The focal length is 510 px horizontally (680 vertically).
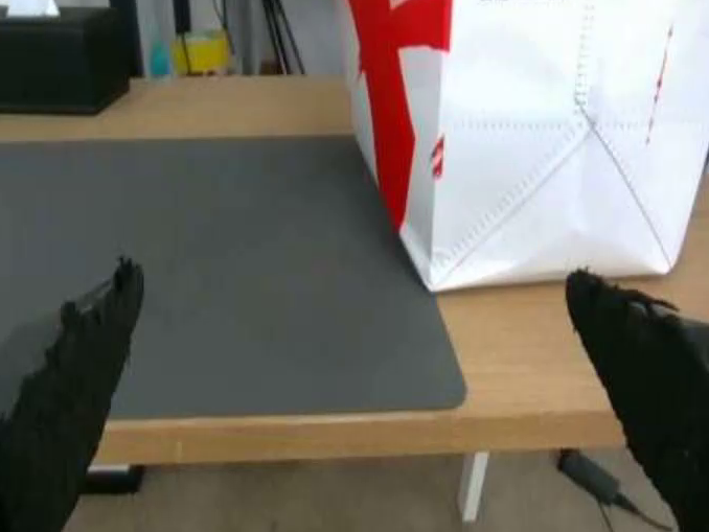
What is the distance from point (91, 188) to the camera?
0.509 metres

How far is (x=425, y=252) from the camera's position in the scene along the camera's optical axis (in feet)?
1.267

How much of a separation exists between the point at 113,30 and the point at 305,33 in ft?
8.585

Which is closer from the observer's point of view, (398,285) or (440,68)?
(440,68)

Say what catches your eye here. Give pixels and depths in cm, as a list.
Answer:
- takeout bag (542, 97): 35.2 cm

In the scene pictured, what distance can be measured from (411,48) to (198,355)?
21.2 cm

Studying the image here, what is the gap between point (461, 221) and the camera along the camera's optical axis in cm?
37.4

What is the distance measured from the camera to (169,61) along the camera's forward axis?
112.0 cm

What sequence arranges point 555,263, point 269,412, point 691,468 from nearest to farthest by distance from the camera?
1. point 691,468
2. point 269,412
3. point 555,263

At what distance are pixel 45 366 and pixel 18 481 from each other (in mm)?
15

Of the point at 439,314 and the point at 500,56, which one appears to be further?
the point at 439,314

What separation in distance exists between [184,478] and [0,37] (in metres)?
0.909

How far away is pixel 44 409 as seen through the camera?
80 millimetres

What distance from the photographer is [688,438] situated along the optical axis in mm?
94

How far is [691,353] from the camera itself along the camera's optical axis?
0.302ft

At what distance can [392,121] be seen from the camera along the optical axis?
1.243 feet

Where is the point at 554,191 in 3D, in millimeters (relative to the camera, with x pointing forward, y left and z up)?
(377, -142, 40)

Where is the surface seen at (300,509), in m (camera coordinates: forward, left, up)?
(1.249, 0.136, -0.457)
